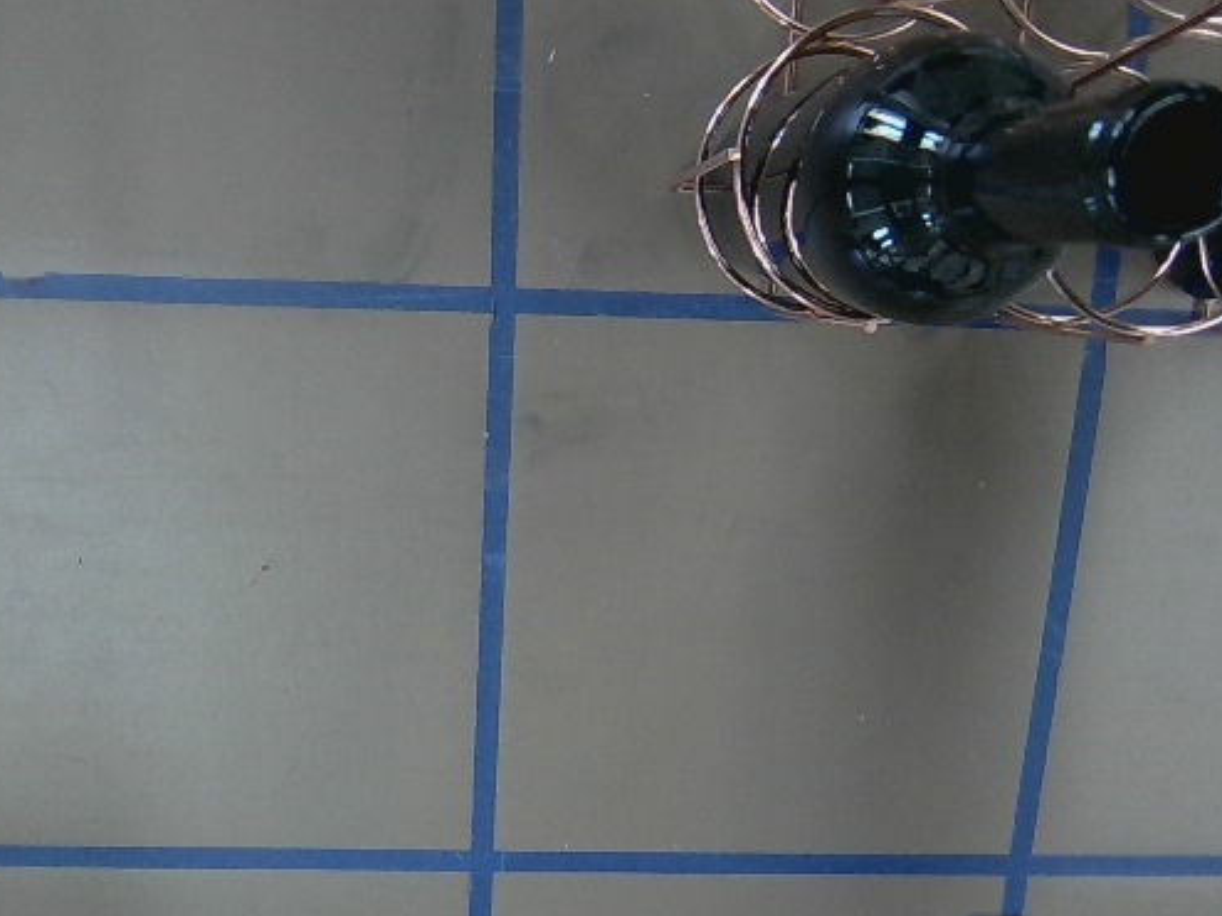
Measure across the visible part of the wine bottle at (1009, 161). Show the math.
Real size ≈ 6.0 cm
Endpoints: (962, 34), (1049, 265)
Size in pixels = sqrt((1049 - 962)^2 + (265 - 34)^2) = 247 px
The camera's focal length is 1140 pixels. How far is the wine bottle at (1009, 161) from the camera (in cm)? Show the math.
Distance from the camera = focal length * real size / size in pixels = 1140 * 6.0 / 247 = 27.7 cm
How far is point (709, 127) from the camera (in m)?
0.397
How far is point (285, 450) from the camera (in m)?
0.450
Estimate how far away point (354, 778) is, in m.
0.482
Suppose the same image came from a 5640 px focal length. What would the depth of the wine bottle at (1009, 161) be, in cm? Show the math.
Distance from the camera = focal length * real size / size in pixels = 5640 * 6.0 / 247 = 137.0 cm
